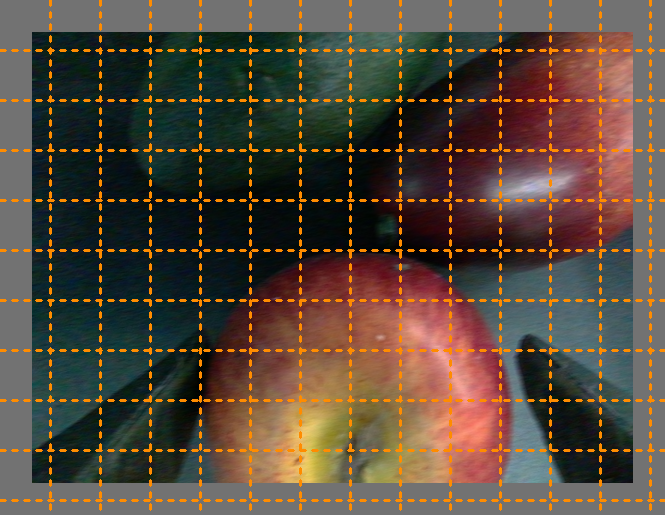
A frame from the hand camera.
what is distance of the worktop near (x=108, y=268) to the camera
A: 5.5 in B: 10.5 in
A: 5.5 in

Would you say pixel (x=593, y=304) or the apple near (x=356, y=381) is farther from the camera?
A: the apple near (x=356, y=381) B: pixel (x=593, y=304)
B: pixel (x=593, y=304)

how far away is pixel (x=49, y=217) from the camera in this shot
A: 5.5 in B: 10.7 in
A: 5.5 in

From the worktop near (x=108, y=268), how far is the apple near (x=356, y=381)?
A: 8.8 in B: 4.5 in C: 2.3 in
B: 4.5 in

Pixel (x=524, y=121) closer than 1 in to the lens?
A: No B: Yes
A: No

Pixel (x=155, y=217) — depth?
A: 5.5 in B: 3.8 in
A: 5.5 in

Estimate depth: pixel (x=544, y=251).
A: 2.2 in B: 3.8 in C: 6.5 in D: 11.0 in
B: 3.8 in

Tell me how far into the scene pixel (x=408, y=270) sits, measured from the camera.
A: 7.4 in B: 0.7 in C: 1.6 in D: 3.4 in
D: 3.4 in

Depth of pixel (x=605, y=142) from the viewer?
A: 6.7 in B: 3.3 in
B: 3.3 in

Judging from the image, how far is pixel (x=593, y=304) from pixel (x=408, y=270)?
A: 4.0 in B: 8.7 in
A: 4.0 in

